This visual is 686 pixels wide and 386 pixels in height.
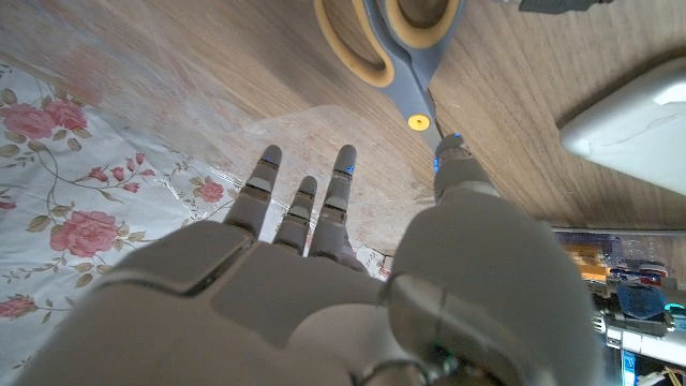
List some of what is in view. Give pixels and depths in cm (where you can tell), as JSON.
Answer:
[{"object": "cling film", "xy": [193, 97]}, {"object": "scissors", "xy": [402, 54], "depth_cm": 14.4}]

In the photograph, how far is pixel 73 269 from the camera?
0.429 meters

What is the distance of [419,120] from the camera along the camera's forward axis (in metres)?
0.185

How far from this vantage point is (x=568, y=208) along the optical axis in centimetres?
25.4

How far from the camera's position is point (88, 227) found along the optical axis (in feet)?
1.450

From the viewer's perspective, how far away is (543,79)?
0.144m

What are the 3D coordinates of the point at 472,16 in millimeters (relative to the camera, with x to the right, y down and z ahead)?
(67, -91, 127)

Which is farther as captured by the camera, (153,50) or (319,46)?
(153,50)

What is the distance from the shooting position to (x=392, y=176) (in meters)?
0.311

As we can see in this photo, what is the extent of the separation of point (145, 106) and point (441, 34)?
42.5 centimetres

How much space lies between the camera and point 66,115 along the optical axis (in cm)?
44.2

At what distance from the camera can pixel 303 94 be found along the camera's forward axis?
22.3cm

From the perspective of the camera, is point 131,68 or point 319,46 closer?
point 319,46

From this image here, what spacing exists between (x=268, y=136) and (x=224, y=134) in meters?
0.087

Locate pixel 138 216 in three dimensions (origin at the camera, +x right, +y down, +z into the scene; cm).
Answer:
(-42.4, 2.8, 48.4)

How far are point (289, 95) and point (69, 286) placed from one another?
53.6 centimetres

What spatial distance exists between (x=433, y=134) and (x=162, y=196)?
561mm

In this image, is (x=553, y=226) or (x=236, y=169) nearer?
(x=553, y=226)
